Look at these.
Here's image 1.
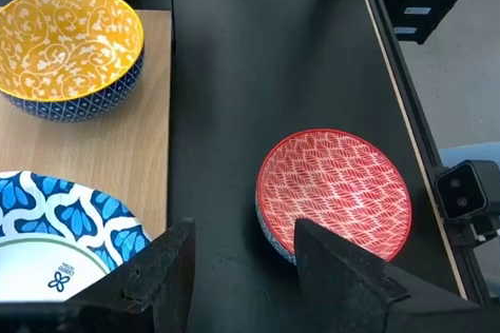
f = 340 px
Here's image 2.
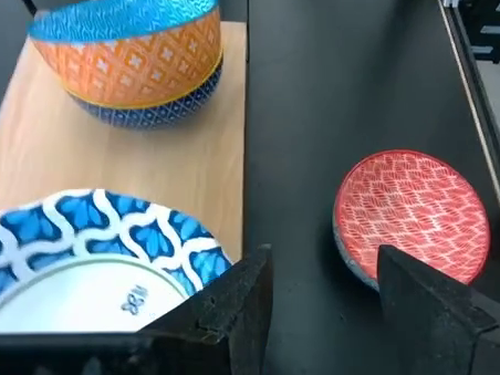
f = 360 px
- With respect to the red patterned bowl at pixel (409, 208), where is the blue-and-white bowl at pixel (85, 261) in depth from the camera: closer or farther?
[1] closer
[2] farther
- 1
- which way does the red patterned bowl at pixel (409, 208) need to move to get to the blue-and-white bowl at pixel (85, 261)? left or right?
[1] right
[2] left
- 2
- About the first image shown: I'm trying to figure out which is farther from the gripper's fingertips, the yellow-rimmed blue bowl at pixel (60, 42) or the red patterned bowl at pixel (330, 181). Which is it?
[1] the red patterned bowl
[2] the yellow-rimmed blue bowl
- 2
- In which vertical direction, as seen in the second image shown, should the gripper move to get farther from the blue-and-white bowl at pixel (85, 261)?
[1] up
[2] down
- 1
